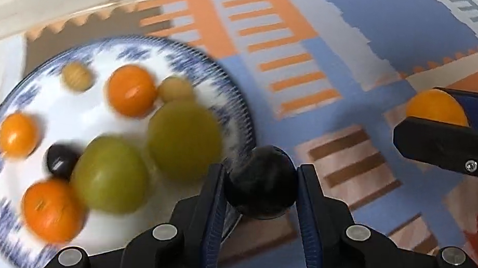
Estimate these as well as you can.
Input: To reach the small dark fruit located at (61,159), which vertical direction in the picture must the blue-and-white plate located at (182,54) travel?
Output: down
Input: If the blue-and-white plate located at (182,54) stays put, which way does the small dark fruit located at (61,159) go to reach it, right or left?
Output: right
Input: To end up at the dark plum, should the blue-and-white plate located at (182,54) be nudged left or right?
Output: right
